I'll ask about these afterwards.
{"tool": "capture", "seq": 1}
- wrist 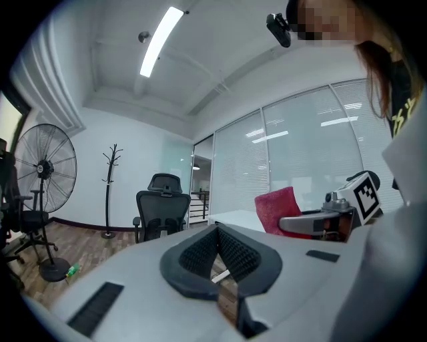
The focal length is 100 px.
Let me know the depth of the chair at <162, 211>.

About 0.89 metres from the camera.

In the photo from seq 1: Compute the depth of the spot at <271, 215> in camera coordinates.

0.17 metres, roughly.

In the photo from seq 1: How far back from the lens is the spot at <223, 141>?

It's about 1.94 metres away.

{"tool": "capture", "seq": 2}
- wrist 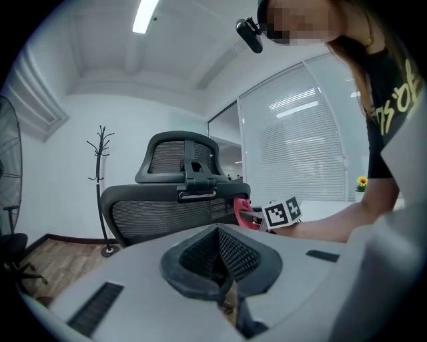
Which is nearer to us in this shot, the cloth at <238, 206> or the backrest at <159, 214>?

The backrest, I think.

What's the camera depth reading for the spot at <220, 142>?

About 1.86 metres from the camera.

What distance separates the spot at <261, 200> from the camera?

Somewhere near 1.15 metres.

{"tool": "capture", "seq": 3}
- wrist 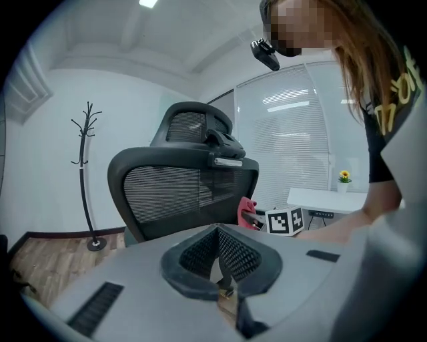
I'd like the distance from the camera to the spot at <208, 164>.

Maybe 0.23 metres.

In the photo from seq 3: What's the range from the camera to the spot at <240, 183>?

0.39 metres.

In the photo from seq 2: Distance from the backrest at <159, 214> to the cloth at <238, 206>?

That's roughly 0.27 metres.

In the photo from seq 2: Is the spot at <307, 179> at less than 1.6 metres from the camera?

Yes.

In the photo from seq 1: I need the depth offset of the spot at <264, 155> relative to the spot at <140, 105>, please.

Approximately -0.68 metres.

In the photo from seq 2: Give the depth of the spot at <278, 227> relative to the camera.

I'd say 0.22 metres.

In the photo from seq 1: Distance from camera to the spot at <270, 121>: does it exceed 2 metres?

No.

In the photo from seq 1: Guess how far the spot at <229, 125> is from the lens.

Estimated at 1.89 metres.

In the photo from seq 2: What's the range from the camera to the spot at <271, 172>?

Roughly 1.07 metres.

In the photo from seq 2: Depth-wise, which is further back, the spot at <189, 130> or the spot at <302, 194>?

The spot at <189, 130>, by depth.

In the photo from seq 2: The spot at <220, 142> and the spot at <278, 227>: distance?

My estimate is 1.78 metres.

